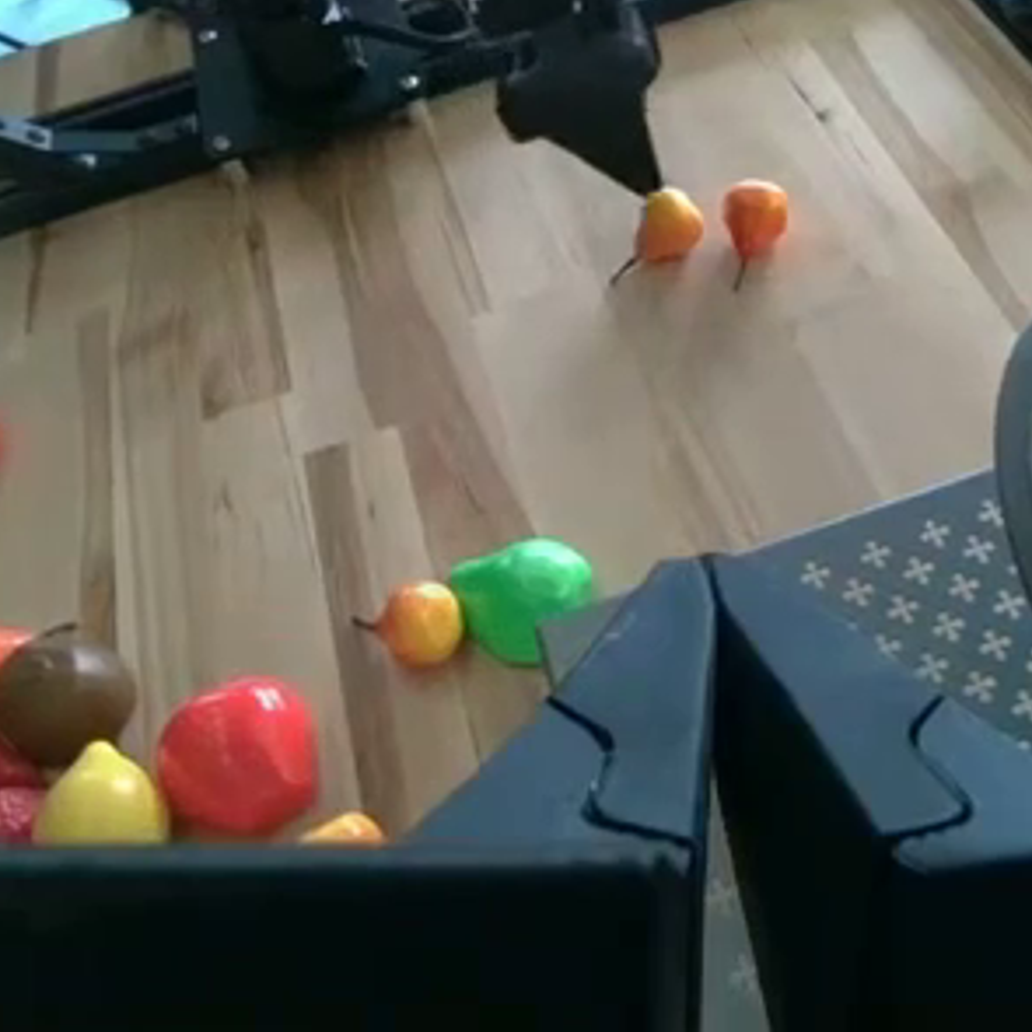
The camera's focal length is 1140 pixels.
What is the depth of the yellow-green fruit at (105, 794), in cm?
37.7
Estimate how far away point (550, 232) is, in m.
0.56
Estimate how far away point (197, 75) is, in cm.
64.4
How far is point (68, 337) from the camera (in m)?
0.57
